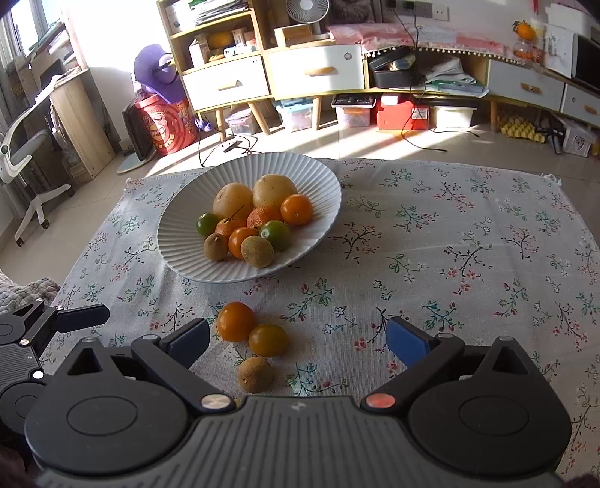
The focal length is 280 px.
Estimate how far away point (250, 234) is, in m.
0.24
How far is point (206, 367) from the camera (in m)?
0.21
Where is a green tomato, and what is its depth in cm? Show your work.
Position in the image: (207, 222)
Edges: (202, 235), (211, 213)
Size in the image = √((211 - 202)² + (235 - 213)²) = 24 px
Physical size ≈ 2.5 cm
Distance from the camera = focal length · physical size / size in the image = 280 · 2.5 / 24 = 29.2 cm
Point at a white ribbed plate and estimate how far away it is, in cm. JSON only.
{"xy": [180, 241], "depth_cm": 27.8}
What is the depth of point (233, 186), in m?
0.29
